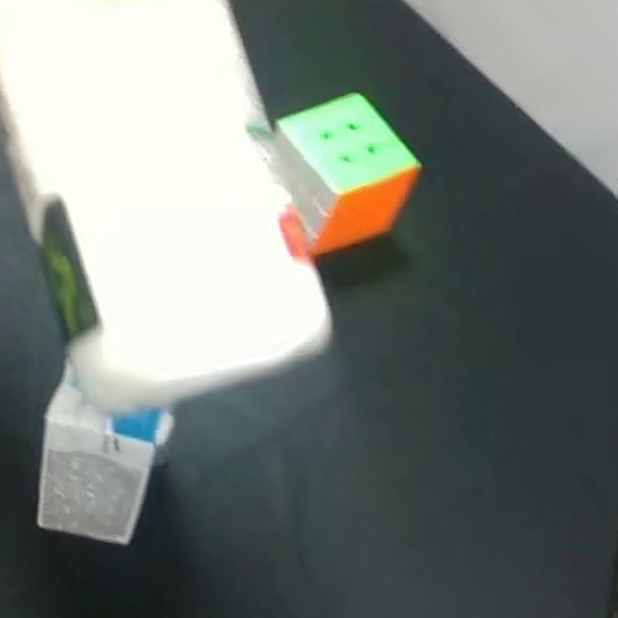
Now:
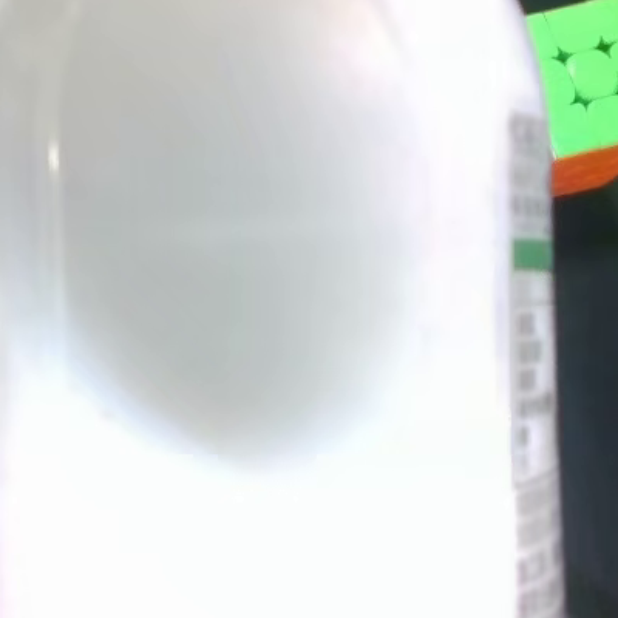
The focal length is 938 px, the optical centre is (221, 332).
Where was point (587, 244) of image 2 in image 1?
[383, 269]
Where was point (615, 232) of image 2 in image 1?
[401, 259]
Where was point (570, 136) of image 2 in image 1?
[344, 181]
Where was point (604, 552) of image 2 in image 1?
[443, 472]
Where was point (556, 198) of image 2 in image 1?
[355, 242]
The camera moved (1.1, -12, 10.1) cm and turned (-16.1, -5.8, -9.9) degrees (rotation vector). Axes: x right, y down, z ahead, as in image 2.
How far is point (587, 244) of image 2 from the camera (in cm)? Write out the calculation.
In image 1: (383, 269)
Lens distortion: small
Without the rotation = (383, 269) rotated by (16.1, 5.8, 9.9) degrees = (529, 29)
Shift in y = 29 - 244 = -215 px
Pixels from centre = 29 - 332 = -303 px
Depth = (focal length · move down - pixels from centre · move ahead) / shift = (938 · (-12) - (-303) · 10.1) / (-215) = (-11256 - (-3060.3)) / (-215) = -8195.7 / (-215) = 38.1 cm
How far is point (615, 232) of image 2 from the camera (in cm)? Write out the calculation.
In image 1: (401, 259)
Lens distortion: small
Without the rotation = (401, 259) rotated by (16.1, 5.8, 9.9) degrees = (551, 21)
Shift in y = 21 - 232 = -211 px
Pixels from centre = 21 - 332 = -311 px
Depth = (focal length · move down - pixels from centre · move ahead) / shift = (938 · (-12) - (-311) · 10.1) / (-211) = (-11256 - (-3141.1)) / (-211) = -8114.9 / (-211) = 38.5 cm
